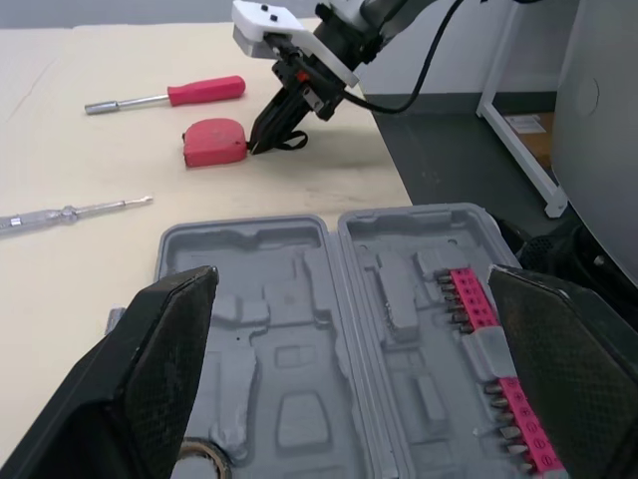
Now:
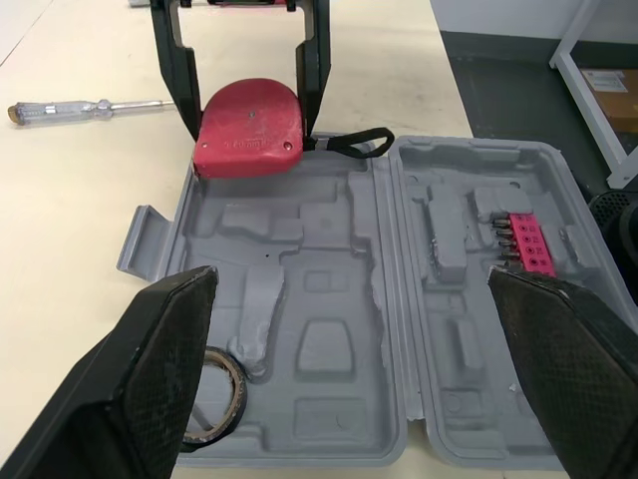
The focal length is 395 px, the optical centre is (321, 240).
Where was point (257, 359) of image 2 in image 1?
[239, 443]
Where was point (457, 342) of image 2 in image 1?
[420, 397]
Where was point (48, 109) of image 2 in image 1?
[13, 221]
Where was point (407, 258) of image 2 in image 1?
[365, 325]
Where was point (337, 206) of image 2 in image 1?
[297, 282]
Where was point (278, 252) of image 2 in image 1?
[248, 334]
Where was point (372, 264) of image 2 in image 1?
[335, 334]
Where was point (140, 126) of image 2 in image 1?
[104, 227]
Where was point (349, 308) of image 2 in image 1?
[319, 379]
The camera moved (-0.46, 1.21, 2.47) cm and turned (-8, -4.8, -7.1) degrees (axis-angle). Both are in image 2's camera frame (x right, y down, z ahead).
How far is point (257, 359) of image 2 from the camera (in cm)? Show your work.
In image 1: (239, 443)
Lens distortion: small
With the camera's turn undone = (239, 443) rotated by (8, 4.8, 7.1) degrees = (257, 367)
Shift in y = 367 − 359 = 8 px, too small to triangulate
Estimated depth ≈ 18.9 cm
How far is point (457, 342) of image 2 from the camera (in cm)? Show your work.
In image 1: (420, 397)
Lens distortion: small
With the camera's turn undone = (420, 397) rotated by (8, 4.8, 7.1) degrees = (434, 351)
Shift in x = 434 − 457 = -23 px
Pixels from centre = 434 − 321 = 113 px
Depth = (focal length × move right − pixels from centre × move ahead) / shift = (395 × (-0.46) − 113 × 2.47) / (-23) = (-181.7 − 279.11) / (-23) = -460.81 / (-23) = 20.0 cm
